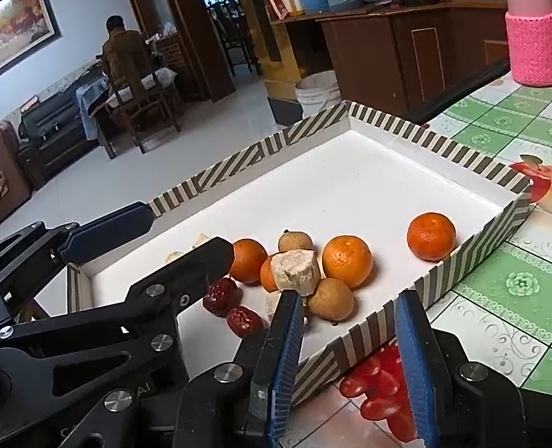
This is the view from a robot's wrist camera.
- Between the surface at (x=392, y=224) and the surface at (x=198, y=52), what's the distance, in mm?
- approx 3656 millimeters
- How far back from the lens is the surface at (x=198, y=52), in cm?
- I'd estimate 338 centimeters.
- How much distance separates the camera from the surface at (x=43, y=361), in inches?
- The depth is 4 inches.
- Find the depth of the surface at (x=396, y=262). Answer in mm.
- Approximately 242 millimeters.
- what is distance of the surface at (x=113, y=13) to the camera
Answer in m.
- Maybe 3.98 meters.
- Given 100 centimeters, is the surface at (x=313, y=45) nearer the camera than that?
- Nope.
